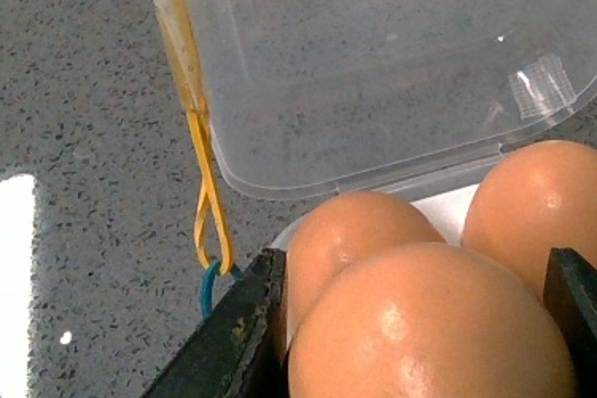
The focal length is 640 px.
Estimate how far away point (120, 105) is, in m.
0.251
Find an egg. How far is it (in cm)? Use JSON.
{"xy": [433, 382], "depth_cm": 6.9}
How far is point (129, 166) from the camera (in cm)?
22.9
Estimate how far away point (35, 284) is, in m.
0.200
